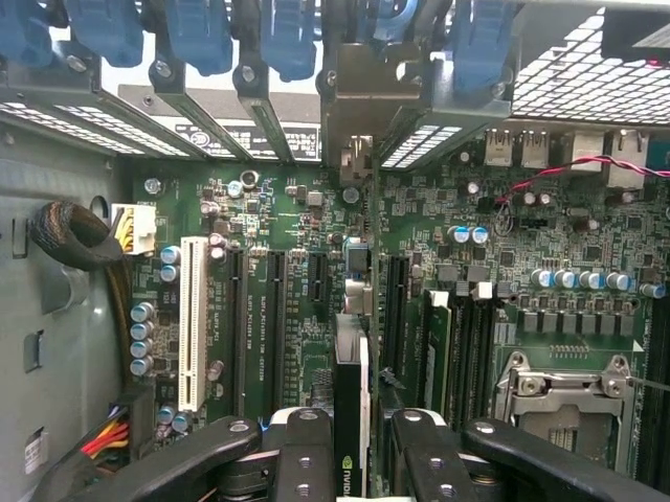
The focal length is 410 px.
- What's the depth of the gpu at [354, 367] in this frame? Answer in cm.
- 12 cm.
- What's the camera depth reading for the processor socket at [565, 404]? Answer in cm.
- 22 cm.
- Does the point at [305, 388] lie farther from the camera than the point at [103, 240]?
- Yep.
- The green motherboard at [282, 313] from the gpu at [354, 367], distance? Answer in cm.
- 9 cm.
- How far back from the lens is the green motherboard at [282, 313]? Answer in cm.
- 21 cm.
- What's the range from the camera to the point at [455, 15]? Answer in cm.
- 9 cm.
